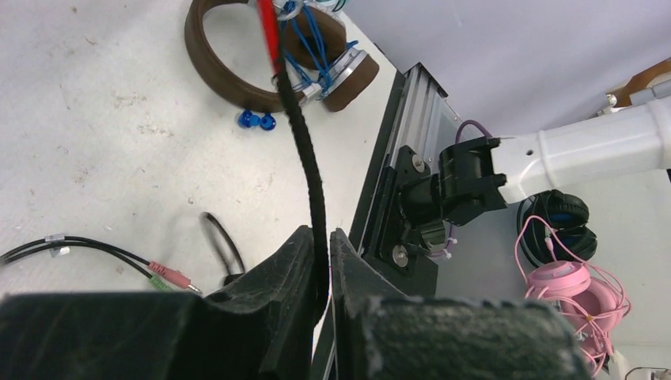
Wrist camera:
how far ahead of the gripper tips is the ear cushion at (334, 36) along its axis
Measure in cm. 30.9 centimetres
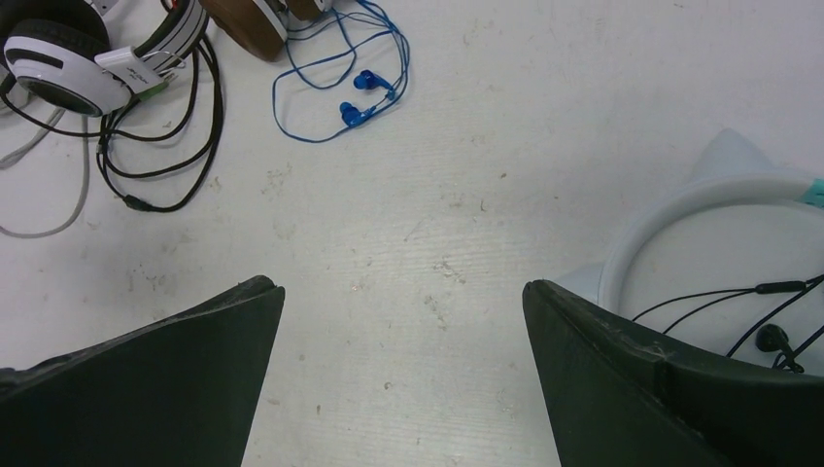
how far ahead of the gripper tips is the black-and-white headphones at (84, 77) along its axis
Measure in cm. 27.2 centimetres
